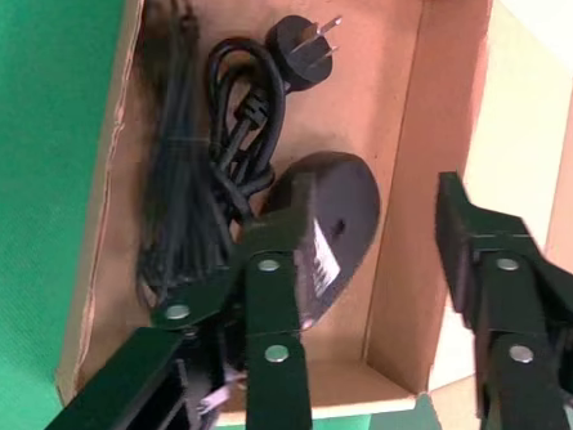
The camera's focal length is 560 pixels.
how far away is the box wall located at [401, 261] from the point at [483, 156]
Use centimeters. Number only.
10.7
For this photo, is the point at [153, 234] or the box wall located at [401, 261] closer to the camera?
point at [153, 234]
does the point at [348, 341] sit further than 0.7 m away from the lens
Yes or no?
No
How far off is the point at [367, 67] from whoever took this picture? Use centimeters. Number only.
30.1
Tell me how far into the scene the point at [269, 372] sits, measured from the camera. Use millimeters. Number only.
92
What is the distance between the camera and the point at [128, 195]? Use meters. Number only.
0.249
